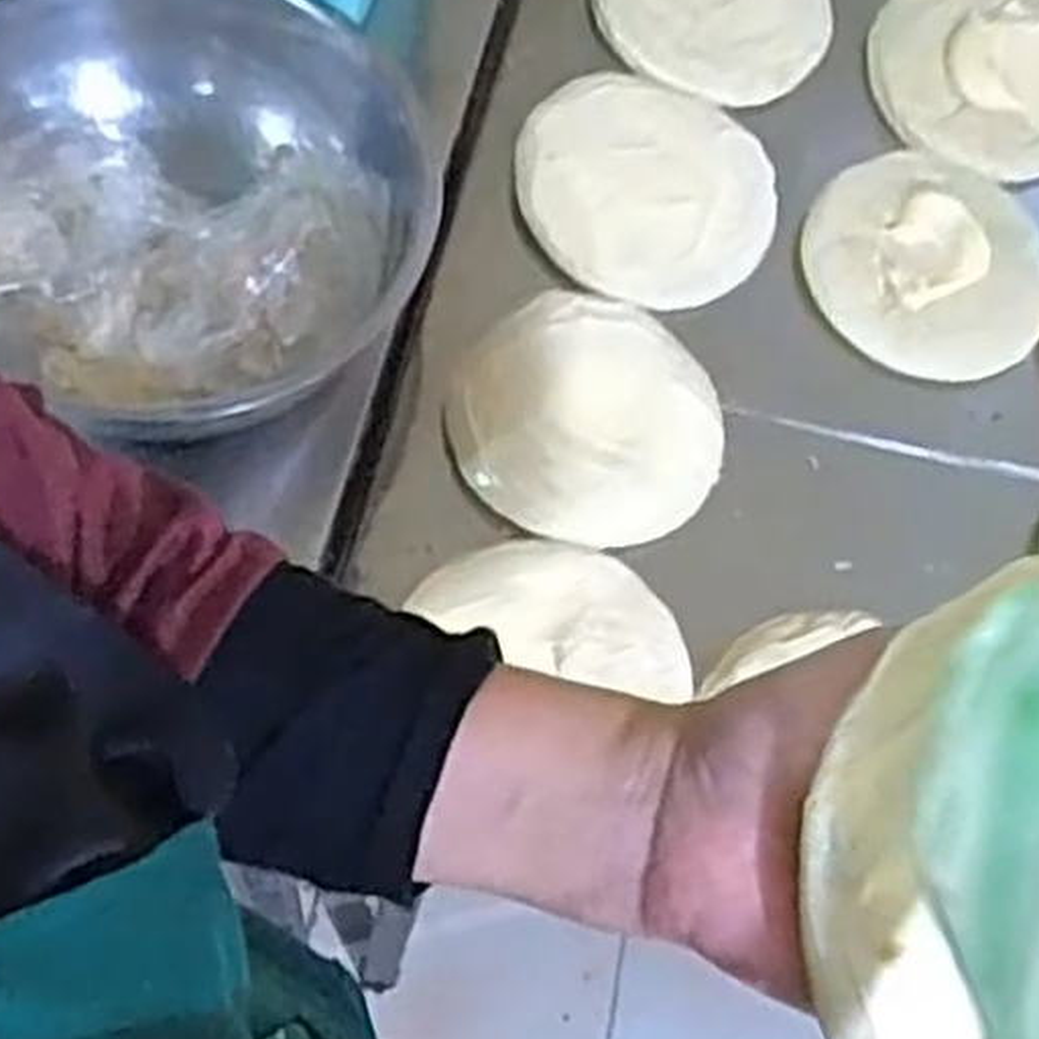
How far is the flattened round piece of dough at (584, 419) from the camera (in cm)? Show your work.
Endpoints: (444, 419), (723, 419)
Physical size ≈ 14.7 cm
Size in pixels = 723 - 444 = 279 px
Focal length ≈ 1400 px
Depth = focal length × physical size / size in pixels = 1400 × 14.7 / 279 = 73.8 cm
